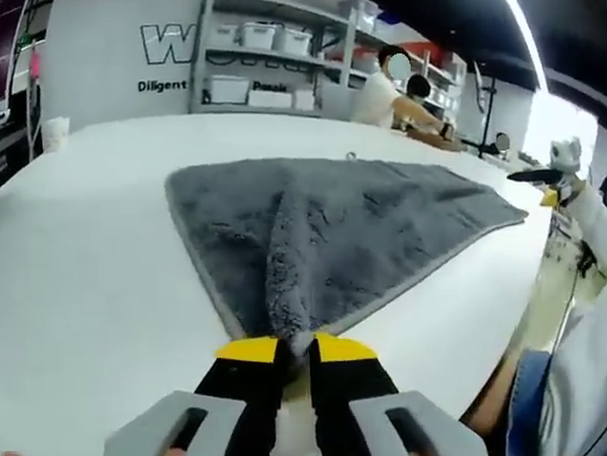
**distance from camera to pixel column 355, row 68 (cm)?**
275

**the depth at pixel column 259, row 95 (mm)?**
2219

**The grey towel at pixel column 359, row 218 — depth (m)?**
0.25

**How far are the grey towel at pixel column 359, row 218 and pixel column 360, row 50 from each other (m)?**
3.63

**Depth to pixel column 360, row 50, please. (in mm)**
2803

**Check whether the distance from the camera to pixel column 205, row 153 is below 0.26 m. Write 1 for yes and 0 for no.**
0

